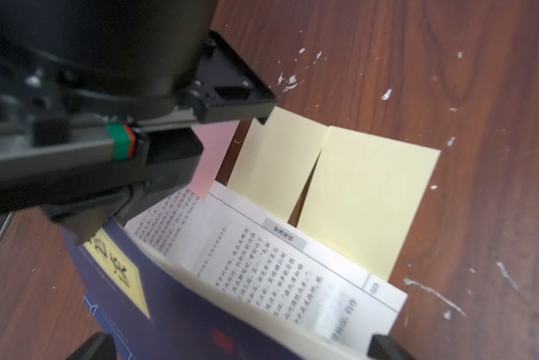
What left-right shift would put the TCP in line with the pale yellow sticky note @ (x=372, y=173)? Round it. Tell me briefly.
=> Probably 8 cm right.
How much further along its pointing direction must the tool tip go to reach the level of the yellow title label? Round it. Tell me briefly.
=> Approx. 2 cm.
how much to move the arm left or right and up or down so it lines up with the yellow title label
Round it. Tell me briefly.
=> Just 5 cm left and 1 cm up.
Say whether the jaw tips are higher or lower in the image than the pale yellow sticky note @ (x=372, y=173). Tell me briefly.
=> In the image, the jaw tips appear lower than the pale yellow sticky note @ (x=372, y=173).
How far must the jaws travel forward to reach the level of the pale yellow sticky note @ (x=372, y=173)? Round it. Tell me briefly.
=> Approx. 8 cm.
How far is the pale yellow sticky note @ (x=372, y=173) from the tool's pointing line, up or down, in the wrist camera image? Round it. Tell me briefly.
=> Just 2 cm up.
